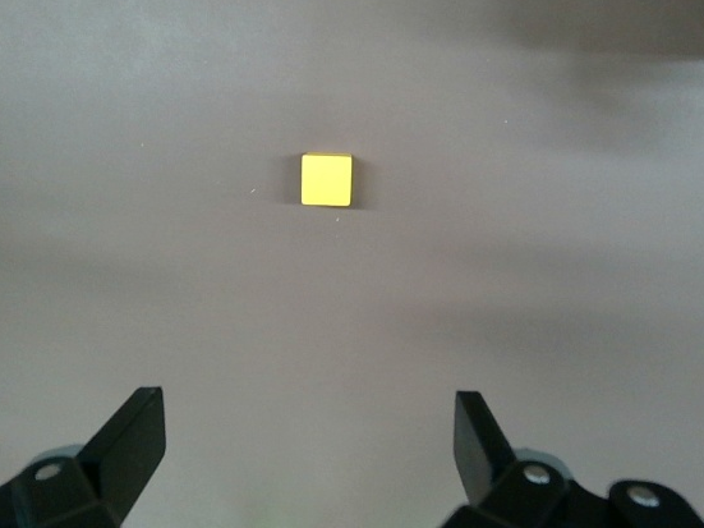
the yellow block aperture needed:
5cm
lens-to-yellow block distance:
50cm
